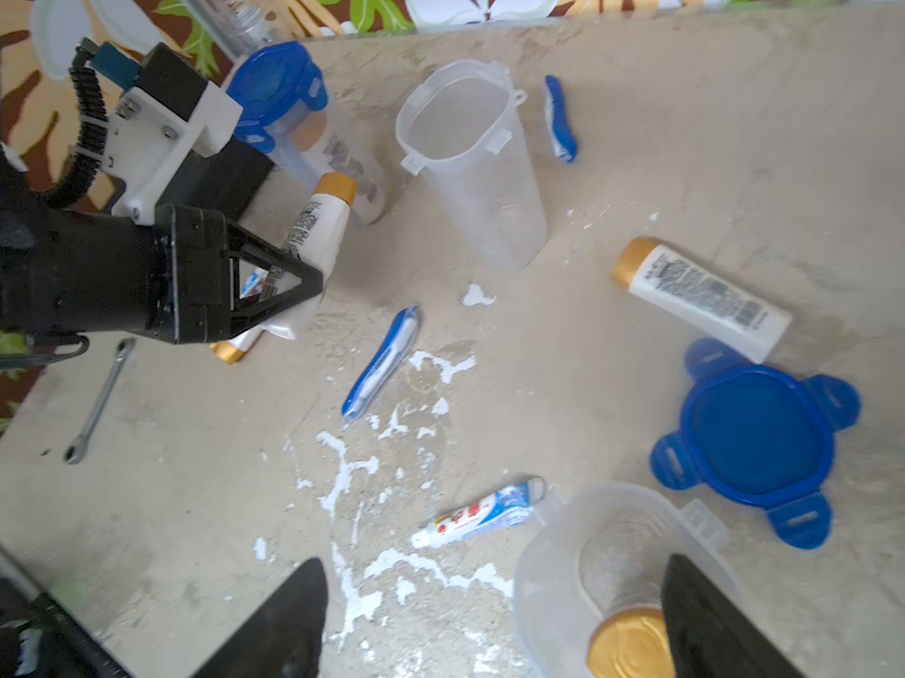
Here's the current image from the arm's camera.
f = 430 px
Operator: whats the distance gripper tips -> the loose bottle
Robot: 26cm
